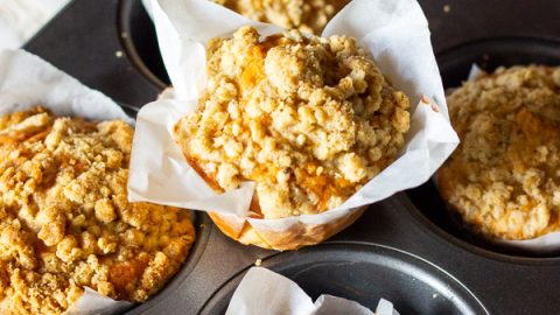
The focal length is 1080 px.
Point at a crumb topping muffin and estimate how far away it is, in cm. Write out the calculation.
Location: (293, 120)
Endpoints: (179, 120), (407, 123)
Apparent size = √((407 - 179)² + (123 - 120)²) = 228 px
Physical size ≈ 7.5 cm
Depth = focal length · physical size / apparent size = 1080 · 7.5 / 228 = 35.5 cm
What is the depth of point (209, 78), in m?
0.368
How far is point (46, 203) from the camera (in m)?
0.384
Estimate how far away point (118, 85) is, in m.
0.458
